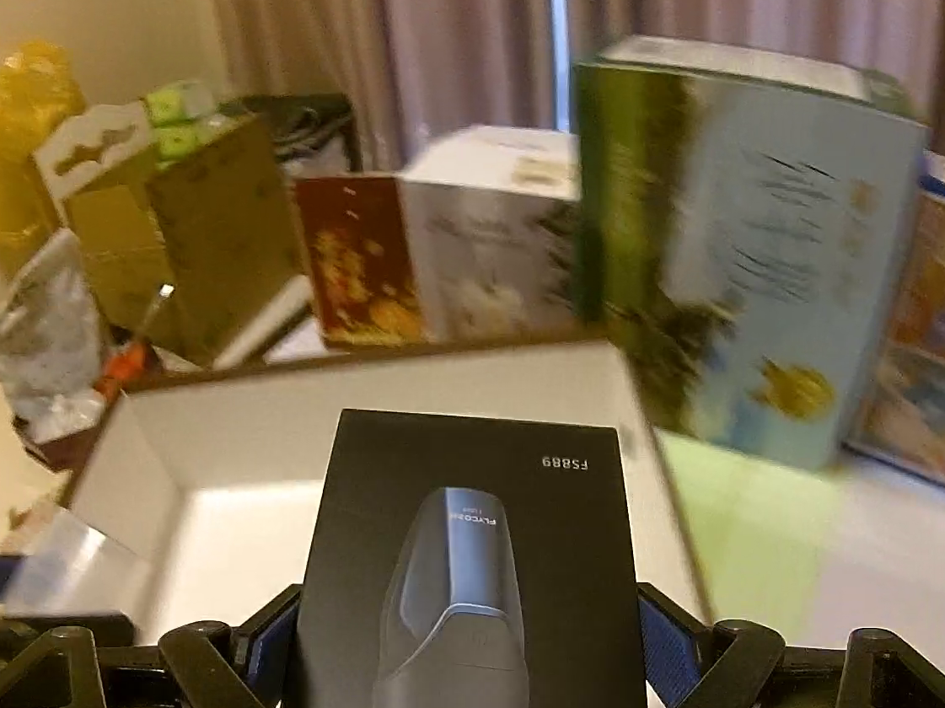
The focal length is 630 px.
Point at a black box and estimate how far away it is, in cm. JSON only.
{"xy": [469, 614], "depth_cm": 10.9}
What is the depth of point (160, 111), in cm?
109.8
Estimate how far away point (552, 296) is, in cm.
43.1
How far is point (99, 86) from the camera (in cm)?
130.0
